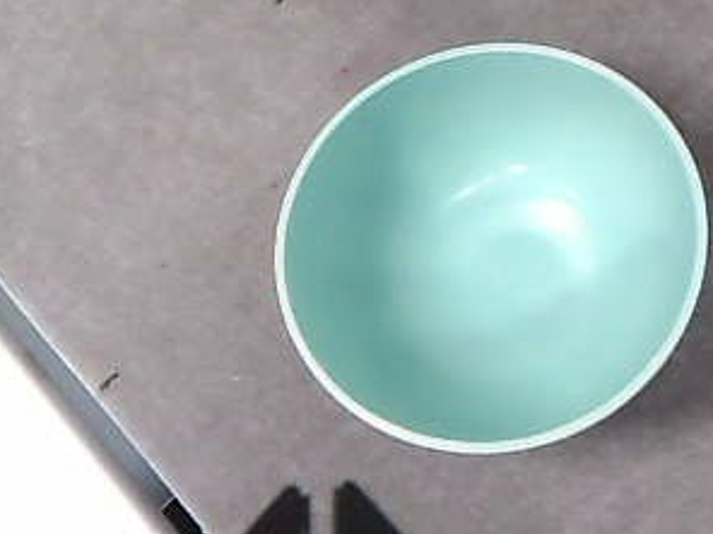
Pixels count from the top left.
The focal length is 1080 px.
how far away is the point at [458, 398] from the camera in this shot around 336 mm
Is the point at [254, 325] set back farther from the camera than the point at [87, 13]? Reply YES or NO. NO
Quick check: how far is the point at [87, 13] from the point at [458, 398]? around 225 mm
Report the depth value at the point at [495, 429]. around 319 mm
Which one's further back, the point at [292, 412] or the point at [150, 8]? the point at [150, 8]
